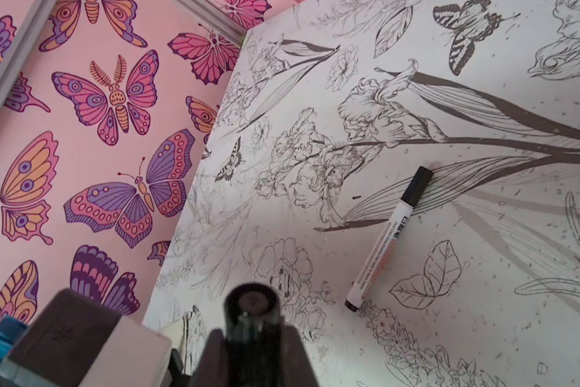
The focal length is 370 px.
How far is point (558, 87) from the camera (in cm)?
27.5
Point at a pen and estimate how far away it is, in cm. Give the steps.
Position in the image: (377, 258)
Opposite edges: (349, 309), (427, 168)
Span in the image = sqrt((427 - 349)^2 + (309 - 168)^2) = 161 px
Physical span: about 13.6 cm
Depth = focal length * physical span / span in the image = 370 * 13.6 / 161 = 31.3 cm
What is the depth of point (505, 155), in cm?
28.6
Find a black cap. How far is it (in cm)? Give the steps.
Position in the image: (413, 193)
Opposite edges: (407, 203), (427, 169)
Span in the image = sqrt((427 - 407)^2 + (203 - 169)^2) = 39 px
Physical span: about 3.3 cm
Depth = focal length * physical span / span in the image = 370 * 3.3 / 39 = 31.3 cm
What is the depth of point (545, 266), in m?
0.239
